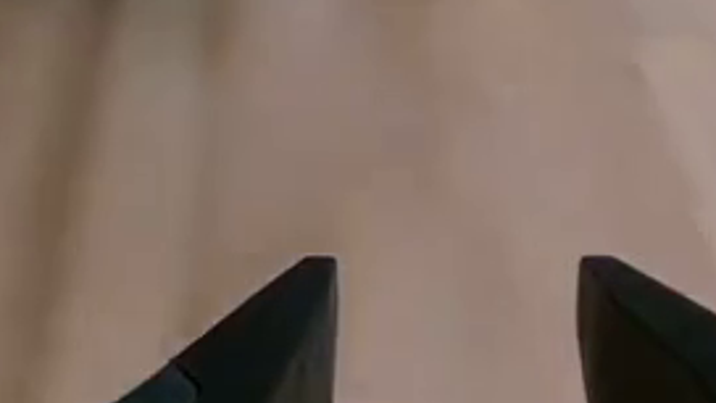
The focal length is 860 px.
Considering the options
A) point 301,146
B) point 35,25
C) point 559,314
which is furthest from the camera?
point 35,25

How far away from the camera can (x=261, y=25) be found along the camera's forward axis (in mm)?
380

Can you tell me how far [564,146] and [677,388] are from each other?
27.6 cm

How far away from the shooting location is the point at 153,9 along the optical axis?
38.3 cm

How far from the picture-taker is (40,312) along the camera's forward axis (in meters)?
0.290

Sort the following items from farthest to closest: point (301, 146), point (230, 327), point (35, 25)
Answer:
point (35, 25) → point (301, 146) → point (230, 327)

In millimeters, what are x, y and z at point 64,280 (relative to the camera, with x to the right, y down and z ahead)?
(-100, 27, 297)

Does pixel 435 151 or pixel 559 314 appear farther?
pixel 435 151

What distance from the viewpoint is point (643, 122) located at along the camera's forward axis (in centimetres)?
35.5

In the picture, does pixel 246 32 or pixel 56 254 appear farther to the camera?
pixel 246 32

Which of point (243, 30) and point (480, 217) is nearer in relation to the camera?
point (480, 217)

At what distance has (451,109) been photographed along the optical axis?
354mm

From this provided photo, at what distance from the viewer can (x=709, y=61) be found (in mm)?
379

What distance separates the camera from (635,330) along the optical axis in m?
0.085

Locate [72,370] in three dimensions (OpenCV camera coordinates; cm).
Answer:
(-9.1, 5.3, 27.8)

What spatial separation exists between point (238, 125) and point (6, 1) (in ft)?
0.429

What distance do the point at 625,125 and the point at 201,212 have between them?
0.176 m

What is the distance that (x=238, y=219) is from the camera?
315 mm

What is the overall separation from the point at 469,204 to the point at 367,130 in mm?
53

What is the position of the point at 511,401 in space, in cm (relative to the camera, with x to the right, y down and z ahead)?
(4.9, 6.4, 27.8)

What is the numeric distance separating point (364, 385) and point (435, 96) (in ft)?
0.439

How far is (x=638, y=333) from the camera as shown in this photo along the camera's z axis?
3.32 inches

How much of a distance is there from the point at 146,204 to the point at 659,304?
25.4 cm
